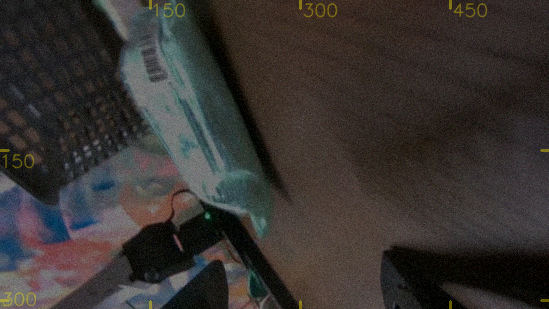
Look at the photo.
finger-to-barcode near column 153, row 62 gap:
99 mm
